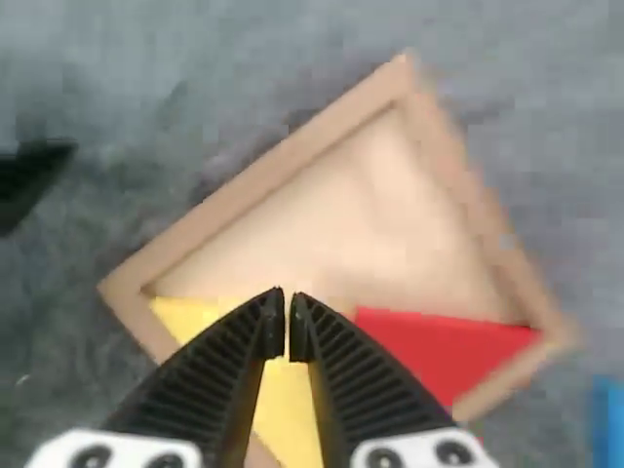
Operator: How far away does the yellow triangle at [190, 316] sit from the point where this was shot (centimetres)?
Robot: Maybe 14.9 centimetres.
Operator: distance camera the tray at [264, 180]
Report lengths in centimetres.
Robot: About 14.5 centimetres.
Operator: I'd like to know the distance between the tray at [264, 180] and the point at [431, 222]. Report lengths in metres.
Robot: I'd say 0.061 metres.
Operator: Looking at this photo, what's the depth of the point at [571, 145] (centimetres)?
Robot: Depth: 16.1 centimetres.
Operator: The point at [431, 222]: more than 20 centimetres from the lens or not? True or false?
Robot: False.
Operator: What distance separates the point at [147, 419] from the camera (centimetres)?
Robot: The point at [147, 419] sits about 8.0 centimetres away.
